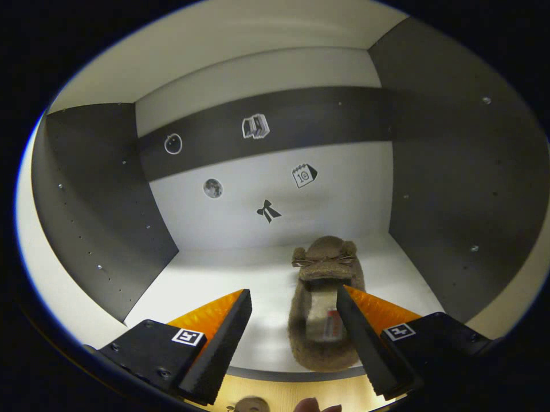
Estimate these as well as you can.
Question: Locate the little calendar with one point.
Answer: 304,174

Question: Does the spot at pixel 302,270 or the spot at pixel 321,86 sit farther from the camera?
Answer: Probably the spot at pixel 321,86.

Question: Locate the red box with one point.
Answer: I can't see the red box here.

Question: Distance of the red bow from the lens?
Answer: I can't answer that: there isn't a red bow in the photo.

